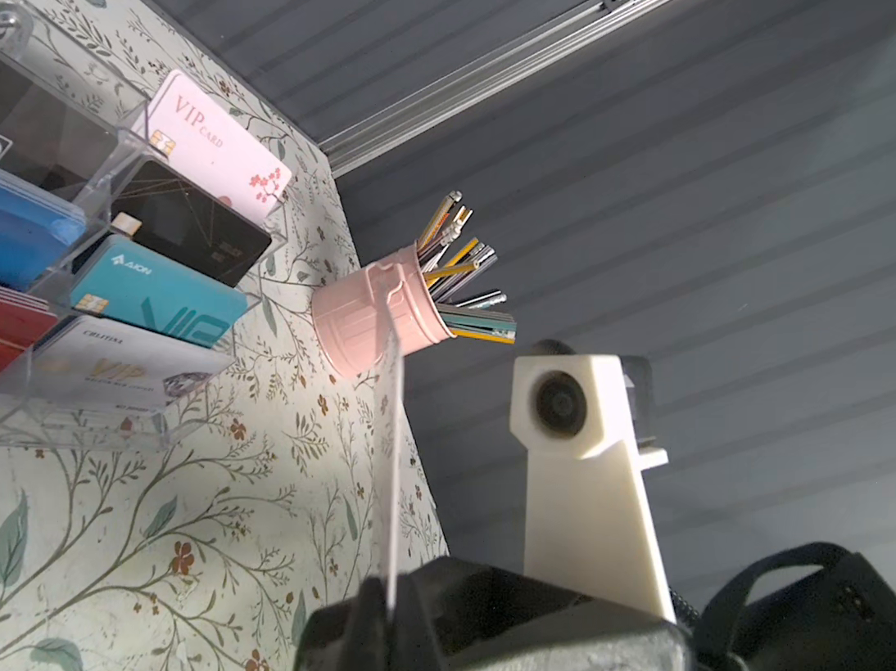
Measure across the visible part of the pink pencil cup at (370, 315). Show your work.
Real size ≈ 11.2 cm
Edge pixels: (319, 337), (428, 292)
Size in pixels = √((428 - 319)² + (337 - 292)²) = 118 px
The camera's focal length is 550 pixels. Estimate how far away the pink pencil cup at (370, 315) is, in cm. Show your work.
Depth = focal length × real size / size in pixels = 550 × 11.2 / 118 = 52.2 cm
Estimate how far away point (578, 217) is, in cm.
69.4
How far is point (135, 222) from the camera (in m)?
0.226
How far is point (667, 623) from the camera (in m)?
0.142
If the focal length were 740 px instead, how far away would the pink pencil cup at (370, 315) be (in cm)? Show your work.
Depth = focal length × real size / size in pixels = 740 × 11.2 / 118 = 70.2 cm
